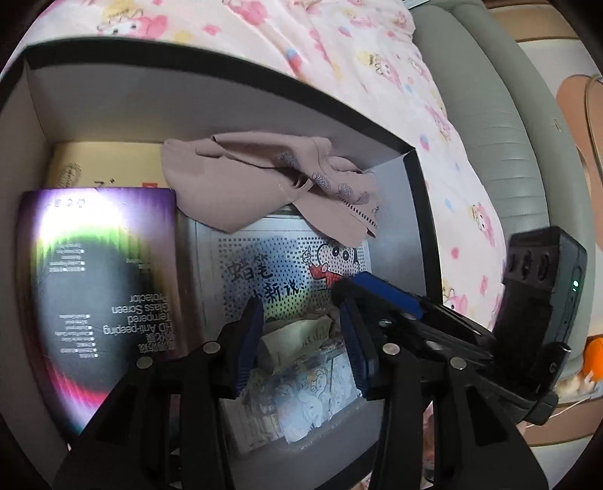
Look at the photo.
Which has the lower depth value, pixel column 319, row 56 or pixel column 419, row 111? pixel column 319, row 56
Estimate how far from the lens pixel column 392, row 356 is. 71mm
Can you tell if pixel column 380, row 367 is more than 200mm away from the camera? nope
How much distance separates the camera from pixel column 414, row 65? 469mm
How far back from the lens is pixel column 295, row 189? 169mm
